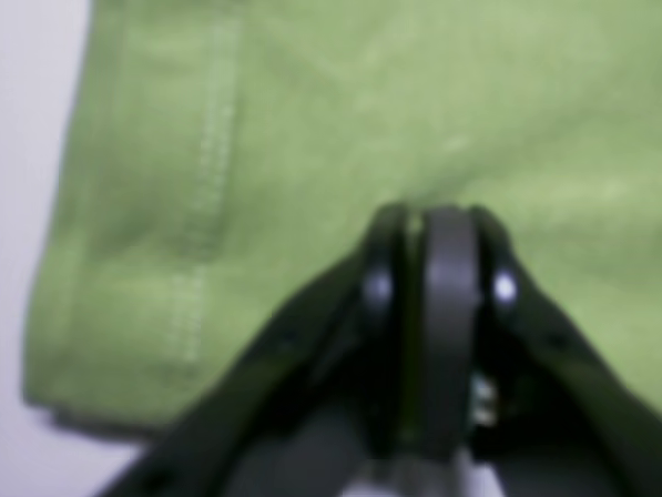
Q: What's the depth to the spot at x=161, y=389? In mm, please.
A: approx. 120 mm
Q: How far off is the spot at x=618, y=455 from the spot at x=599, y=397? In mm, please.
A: approx. 10 mm
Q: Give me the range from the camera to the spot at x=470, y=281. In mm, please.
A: approx. 90 mm
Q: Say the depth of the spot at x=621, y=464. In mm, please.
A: approx. 59 mm
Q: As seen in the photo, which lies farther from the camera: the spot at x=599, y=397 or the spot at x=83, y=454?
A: the spot at x=83, y=454
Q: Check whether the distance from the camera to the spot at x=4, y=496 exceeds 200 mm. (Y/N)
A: N
